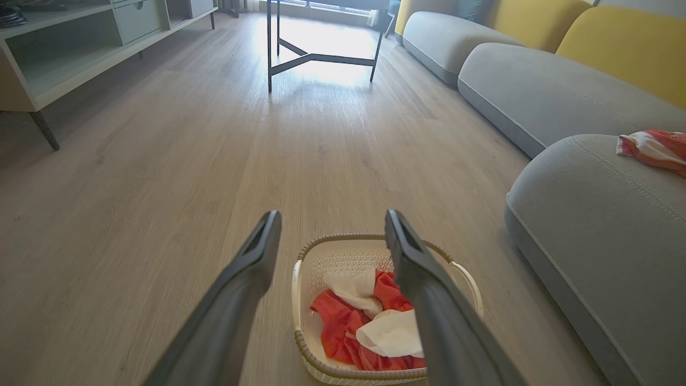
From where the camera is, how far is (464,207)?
2.798ft

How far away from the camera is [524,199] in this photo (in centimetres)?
64.7

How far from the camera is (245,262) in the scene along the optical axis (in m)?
0.078

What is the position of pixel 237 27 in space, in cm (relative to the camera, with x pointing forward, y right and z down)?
(227.6, -90.7, -137.9)

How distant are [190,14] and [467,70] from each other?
1.711 meters

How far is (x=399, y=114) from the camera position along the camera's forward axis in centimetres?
134.8

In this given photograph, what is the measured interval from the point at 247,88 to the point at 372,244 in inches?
45.09

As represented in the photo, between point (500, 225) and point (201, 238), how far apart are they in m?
0.855

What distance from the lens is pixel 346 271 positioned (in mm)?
524

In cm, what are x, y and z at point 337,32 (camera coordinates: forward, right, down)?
(263.7, -3.3, -153.7)

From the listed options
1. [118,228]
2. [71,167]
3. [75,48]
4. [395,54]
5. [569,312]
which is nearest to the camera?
[569,312]

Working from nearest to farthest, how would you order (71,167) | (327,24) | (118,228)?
(118,228), (71,167), (327,24)

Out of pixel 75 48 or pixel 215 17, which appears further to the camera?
pixel 215 17

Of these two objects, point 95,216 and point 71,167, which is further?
point 71,167

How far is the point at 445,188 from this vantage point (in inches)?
36.10

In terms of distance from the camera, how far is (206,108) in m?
1.115

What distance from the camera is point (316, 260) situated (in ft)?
1.593

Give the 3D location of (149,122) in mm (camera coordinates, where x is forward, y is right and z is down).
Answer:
(976, -721, -235)

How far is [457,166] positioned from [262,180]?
74.3 centimetres

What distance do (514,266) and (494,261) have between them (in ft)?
0.176

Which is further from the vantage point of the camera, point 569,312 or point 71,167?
point 71,167

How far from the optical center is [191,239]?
627 millimetres

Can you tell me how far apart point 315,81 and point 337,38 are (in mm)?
1189
